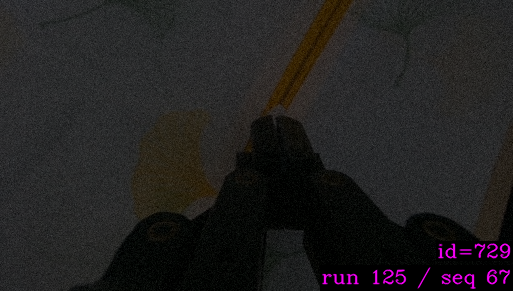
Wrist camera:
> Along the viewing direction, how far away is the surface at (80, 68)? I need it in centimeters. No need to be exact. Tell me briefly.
I'd estimate 11 cm.
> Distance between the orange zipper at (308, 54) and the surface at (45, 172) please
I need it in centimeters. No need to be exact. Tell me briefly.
Straight line: 12 cm.
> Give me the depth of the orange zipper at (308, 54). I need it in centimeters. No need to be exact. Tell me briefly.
The depth is 13 cm.
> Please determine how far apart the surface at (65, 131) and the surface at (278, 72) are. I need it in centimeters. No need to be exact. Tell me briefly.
Just about 10 cm.
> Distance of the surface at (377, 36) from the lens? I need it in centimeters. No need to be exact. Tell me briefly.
Estimated at 13 cm.
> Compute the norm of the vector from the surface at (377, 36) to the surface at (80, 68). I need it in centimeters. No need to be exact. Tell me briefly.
Roughly 14 cm in a straight line.
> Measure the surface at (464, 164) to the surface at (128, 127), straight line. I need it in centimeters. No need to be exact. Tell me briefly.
16 cm or so.
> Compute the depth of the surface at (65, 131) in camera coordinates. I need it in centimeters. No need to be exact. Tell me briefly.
About 11 cm.
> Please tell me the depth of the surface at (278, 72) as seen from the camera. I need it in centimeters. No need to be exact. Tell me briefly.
Roughly 12 cm.
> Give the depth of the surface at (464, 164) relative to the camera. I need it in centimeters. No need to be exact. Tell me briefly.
It's about 12 cm away.
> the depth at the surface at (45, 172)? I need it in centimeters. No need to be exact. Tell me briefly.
The depth is 10 cm.
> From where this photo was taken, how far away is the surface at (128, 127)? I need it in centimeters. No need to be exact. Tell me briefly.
Somewhere near 11 cm.
